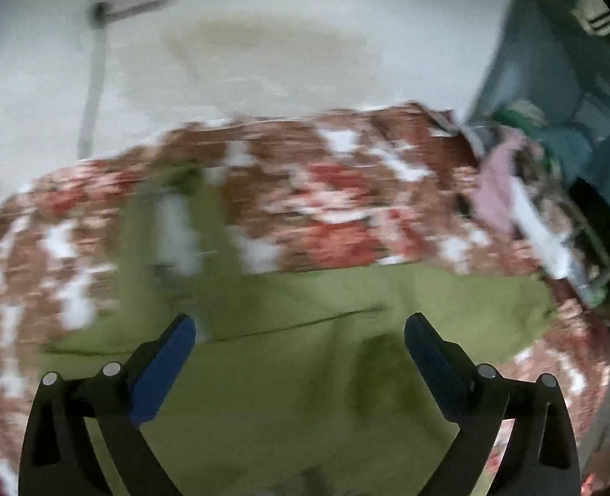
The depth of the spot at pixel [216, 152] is 55.7 centimetres.
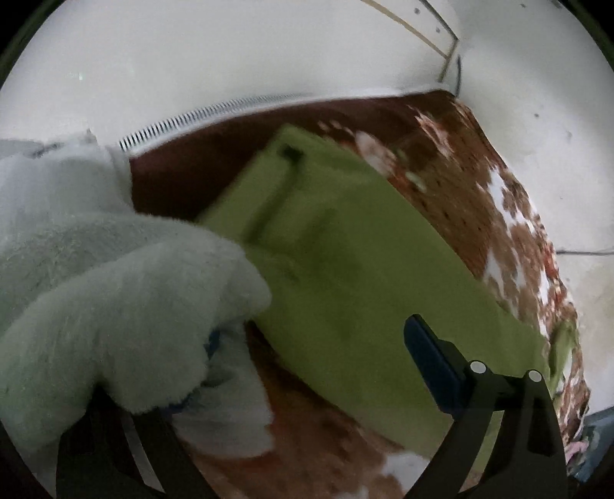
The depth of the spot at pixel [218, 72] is 16.4 centimetres.
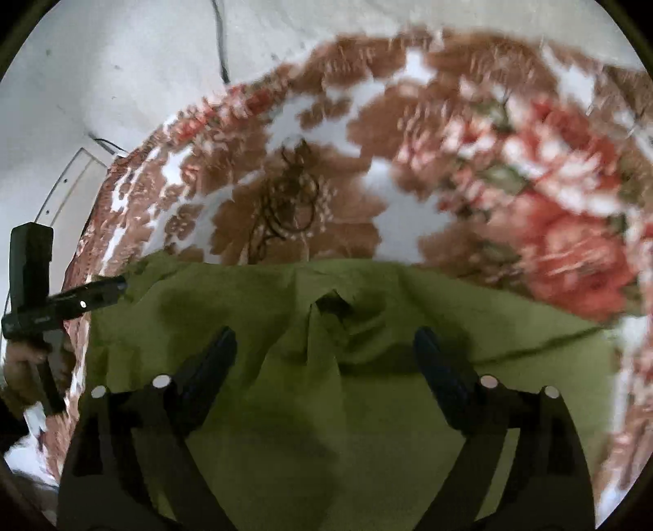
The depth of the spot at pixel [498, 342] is 12.3 centimetres.
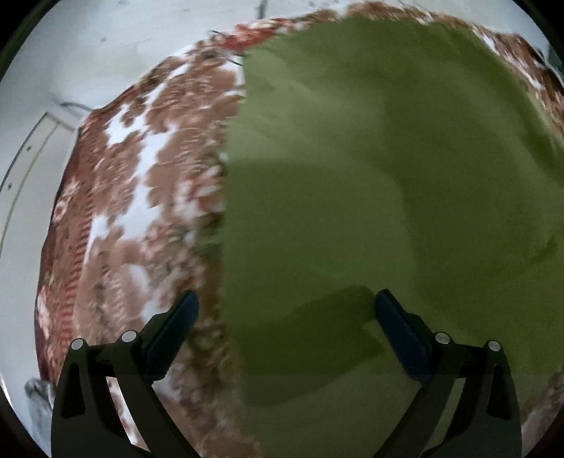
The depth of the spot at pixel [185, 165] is 25.2 centimetres.
